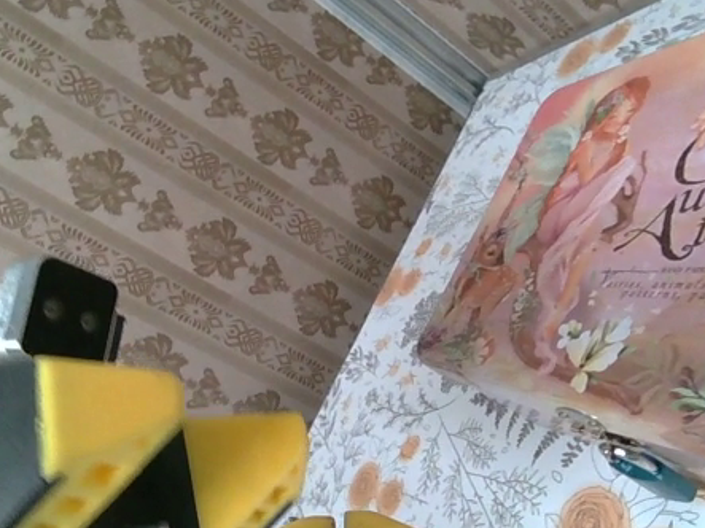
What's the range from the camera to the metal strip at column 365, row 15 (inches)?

28.4 inches

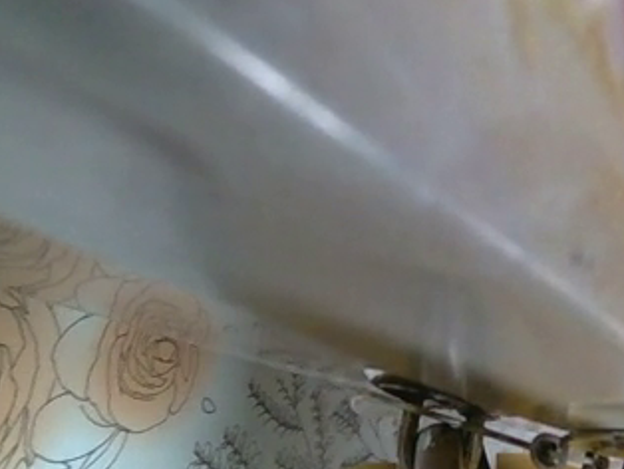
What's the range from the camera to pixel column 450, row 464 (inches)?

2.9 inches

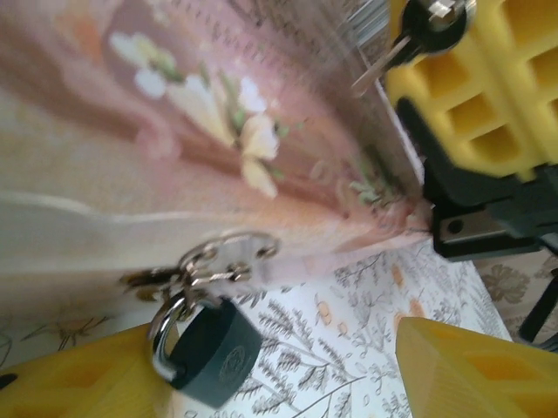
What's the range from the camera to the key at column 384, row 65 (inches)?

3.2 inches

